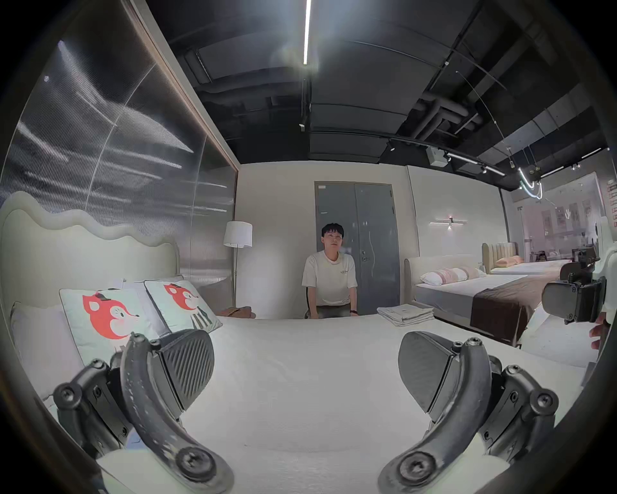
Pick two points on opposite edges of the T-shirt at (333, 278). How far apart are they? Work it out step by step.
Real size ≈ 44.2 cm
Edges: (302, 278), (355, 278)
Size in the image = 355 - 302 = 53 px
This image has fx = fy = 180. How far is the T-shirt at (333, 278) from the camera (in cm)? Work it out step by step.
Depth = focal length * real size / size in the image = 180 * 44.2 / 53 = 150.1 cm
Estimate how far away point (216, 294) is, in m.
2.139
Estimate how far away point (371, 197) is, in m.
3.018
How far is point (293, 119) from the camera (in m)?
2.951
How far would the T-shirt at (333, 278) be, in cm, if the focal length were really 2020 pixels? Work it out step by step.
Depth = focal length * real size / size in the image = 2020 * 44.2 / 53 = 1684.6 cm
